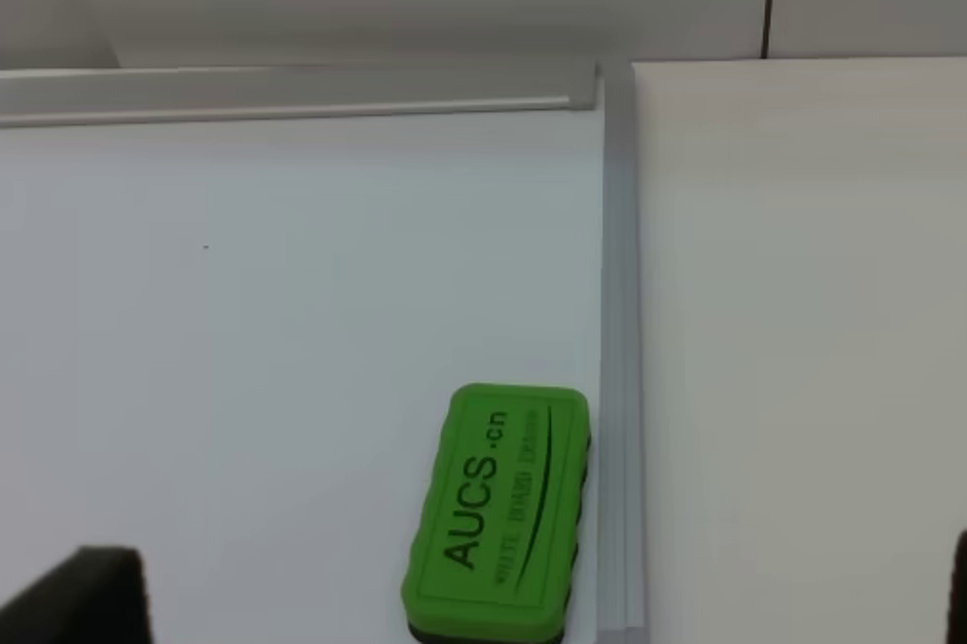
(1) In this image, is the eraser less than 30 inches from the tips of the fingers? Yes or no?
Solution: Yes.
